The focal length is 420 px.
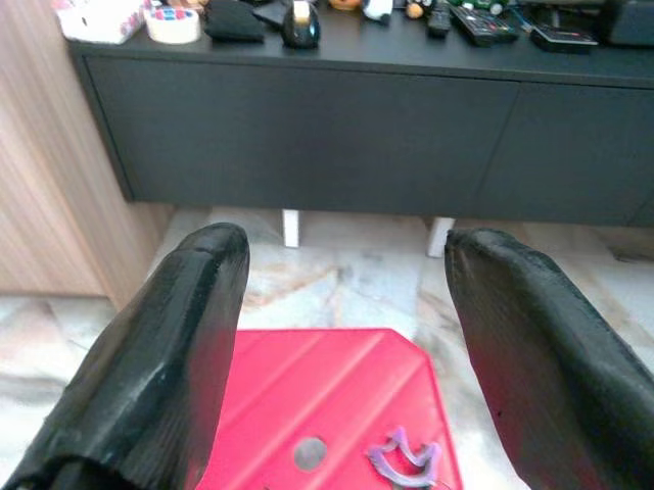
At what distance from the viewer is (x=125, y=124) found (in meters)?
0.785

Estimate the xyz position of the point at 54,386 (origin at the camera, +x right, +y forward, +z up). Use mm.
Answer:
(-557, 841, -290)

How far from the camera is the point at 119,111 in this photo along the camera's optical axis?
767 millimetres

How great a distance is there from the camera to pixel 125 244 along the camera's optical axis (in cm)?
92.5

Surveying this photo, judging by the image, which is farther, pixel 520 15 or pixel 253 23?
pixel 520 15

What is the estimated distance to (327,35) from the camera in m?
0.784

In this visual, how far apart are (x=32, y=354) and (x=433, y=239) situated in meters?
0.978

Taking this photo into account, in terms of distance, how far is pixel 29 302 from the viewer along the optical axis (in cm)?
97.3

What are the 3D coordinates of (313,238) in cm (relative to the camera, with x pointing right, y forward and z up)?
(-4.1, 118.3, 1.6)

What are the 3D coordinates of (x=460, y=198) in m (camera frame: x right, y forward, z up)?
(0.289, 0.899, 0.100)

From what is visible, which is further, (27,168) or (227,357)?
(27,168)

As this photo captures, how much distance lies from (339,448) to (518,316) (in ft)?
1.133

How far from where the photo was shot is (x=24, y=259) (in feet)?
2.678

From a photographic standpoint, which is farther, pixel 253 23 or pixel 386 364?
pixel 253 23

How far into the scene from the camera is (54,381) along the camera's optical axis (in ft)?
2.779

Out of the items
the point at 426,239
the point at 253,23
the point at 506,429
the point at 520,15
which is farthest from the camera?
the point at 426,239

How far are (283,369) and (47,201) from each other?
0.559 meters

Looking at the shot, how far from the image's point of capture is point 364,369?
0.426 meters

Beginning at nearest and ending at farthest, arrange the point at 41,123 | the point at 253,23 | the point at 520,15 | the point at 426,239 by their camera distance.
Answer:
the point at 41,123
the point at 253,23
the point at 520,15
the point at 426,239

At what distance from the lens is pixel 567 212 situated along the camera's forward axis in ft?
3.026

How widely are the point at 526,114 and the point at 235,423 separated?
72.1cm

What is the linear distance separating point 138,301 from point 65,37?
82.3 centimetres

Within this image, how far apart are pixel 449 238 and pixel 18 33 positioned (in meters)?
0.751
